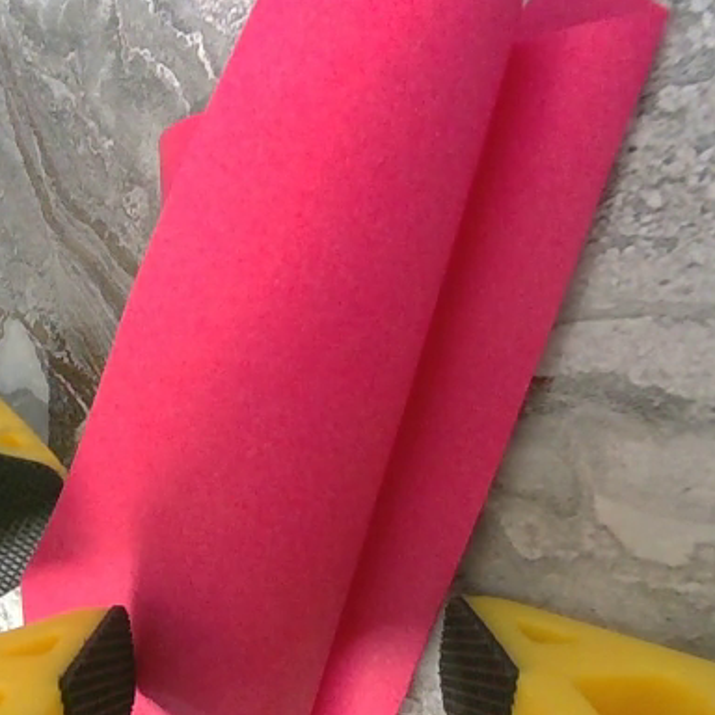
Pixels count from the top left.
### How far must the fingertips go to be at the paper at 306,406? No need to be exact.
Roughly 4 centimetres

